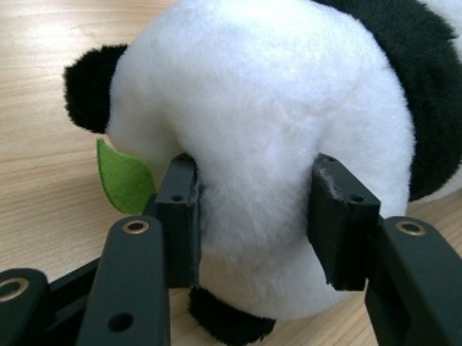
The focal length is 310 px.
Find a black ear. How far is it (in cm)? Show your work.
Location: (85, 87)
Endpoints: (78, 125), (97, 50)
Size in the image = √((97 − 78)² + (125 − 50)²) = 77 px
Actual size ≈ 3.2 cm
Depth = focal length × actual size / size in the image = 310 × 3.2 / 77 = 12.9 cm
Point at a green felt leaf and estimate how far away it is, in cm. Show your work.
Location: (123, 176)
Endpoints: (108, 198), (131, 158)
Size in the image = √((131 − 108)² + (198 − 158)²) = 46 px
Actual size ≈ 1.8 cm
Depth = focal length × actual size / size in the image = 310 × 1.8 / 46 = 12.1 cm
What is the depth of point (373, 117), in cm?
10.9
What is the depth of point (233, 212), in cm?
10.0
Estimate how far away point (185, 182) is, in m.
0.082
